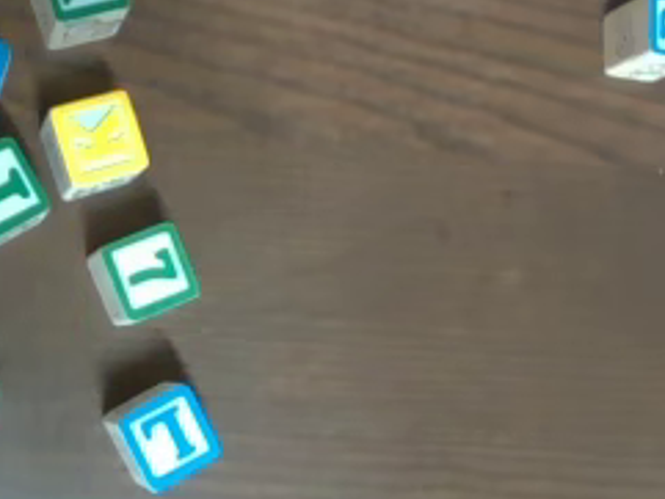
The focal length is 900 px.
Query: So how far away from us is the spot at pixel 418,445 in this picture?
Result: About 39.3 cm
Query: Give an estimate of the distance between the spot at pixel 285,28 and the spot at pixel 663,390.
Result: About 24.3 cm
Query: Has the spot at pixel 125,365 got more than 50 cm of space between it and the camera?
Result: No
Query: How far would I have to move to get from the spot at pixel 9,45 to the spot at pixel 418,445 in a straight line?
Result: About 23.6 cm
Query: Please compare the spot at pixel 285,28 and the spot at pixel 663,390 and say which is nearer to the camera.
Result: The spot at pixel 285,28
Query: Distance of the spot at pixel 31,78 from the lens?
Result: About 34.1 cm
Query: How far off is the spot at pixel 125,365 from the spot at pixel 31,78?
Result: About 11.8 cm
